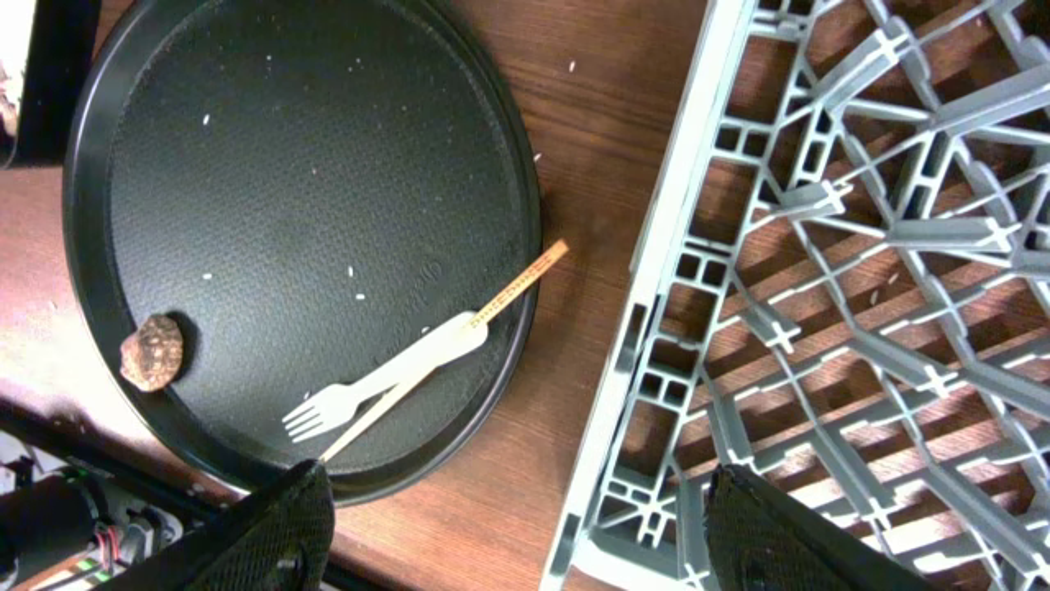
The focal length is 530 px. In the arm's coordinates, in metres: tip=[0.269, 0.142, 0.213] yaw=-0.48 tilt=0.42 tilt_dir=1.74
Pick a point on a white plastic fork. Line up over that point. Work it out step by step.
White plastic fork: pixel (325, 411)
Spot straight below the gripper: (601, 354)
Error right in the image ≈ -0.200 m
Error up in the image ≈ -0.071 m
Image right, in the arm's axes = (cos(yaw), sin(yaw)) = (cos(-0.48), sin(-0.48)) = (0.887, -0.462)
Image up, in the arm's axes = (-sin(yaw), cos(yaw)) = (0.462, 0.887)
Move = error right × image right + error up × image up = -0.200 × (0.887, -0.462) + (-0.071) × (0.462, 0.887) = (-0.210, 0.029) m
Goal = tip + move = (0.269, 0.142) + (-0.210, 0.029) = (0.059, 0.171) m
Length of the move = √((-0.210)² + 0.029²) = 0.212 m
Already lined up (within 0.02 m)? 0.212 ≥ 0.02, so no
